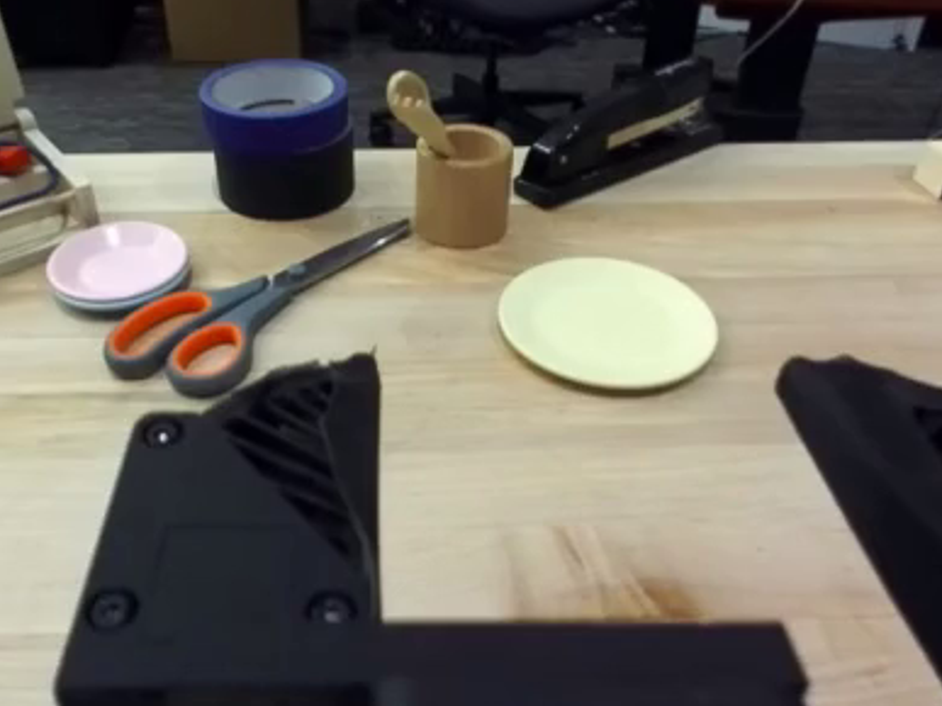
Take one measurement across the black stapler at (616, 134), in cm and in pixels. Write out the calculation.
Real span: about 6.0 cm
Edge pixels: (601, 97), (633, 176)
Span in pixels = sqrt((633 - 601)^2 + (176 - 97)^2) = 85 px
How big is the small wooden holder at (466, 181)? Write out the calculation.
Real span: about 7.8 cm
Edge pixels: (461, 247), (465, 125)
Span in pixels = sqrt((465 - 461)^2 + (247 - 125)^2) = 122 px
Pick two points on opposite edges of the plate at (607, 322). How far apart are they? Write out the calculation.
Real span: about 11.4 cm
Edge pixels: (500, 323), (714, 323)
Span in pixels = 714 - 500 = 214 px
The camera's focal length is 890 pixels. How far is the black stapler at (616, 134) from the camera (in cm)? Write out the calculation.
Depth = focal length * real span / span in pixels = 890 * 6.0 / 85 = 62.8 cm
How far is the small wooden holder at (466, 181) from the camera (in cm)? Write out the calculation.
Depth = focal length * real span / span in pixels = 890 * 7.8 / 122 = 56.9 cm
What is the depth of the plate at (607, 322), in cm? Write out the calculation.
Depth = focal length * real span / span in pixels = 890 * 11.4 / 214 = 47.4 cm
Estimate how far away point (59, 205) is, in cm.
53.8
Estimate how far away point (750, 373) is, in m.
0.451
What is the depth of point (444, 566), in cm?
35.7
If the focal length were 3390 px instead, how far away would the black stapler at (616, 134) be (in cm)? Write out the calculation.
Depth = focal length * real span / span in pixels = 3390 * 6.0 / 85 = 239.3 cm
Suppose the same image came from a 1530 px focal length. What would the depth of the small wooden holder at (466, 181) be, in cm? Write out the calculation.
Depth = focal length * real span / span in pixels = 1530 * 7.8 / 122 = 97.8 cm
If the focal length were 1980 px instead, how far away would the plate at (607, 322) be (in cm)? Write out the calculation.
Depth = focal length * real span / span in pixels = 1980 * 11.4 / 214 = 105.5 cm
